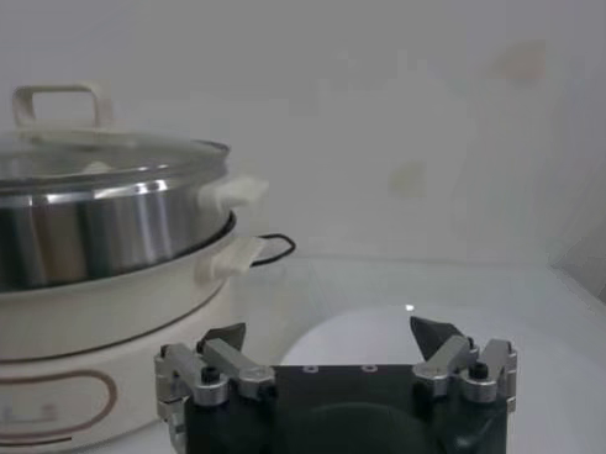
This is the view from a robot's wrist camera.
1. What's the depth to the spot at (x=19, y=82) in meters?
0.691
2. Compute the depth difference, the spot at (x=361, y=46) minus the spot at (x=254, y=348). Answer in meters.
0.141
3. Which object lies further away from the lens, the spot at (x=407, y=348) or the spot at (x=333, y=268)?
spot at (x=333, y=268)
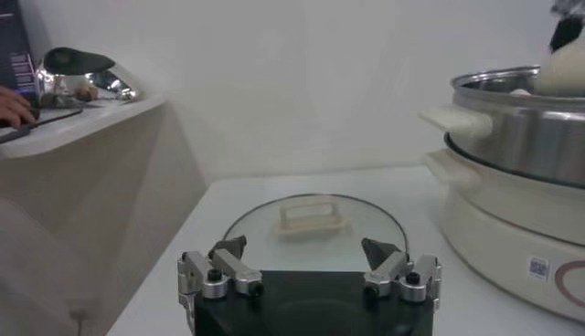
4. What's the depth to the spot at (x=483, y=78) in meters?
0.416
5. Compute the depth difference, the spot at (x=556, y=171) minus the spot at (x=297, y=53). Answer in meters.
-0.345
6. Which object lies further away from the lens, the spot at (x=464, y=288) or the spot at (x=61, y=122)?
spot at (x=61, y=122)
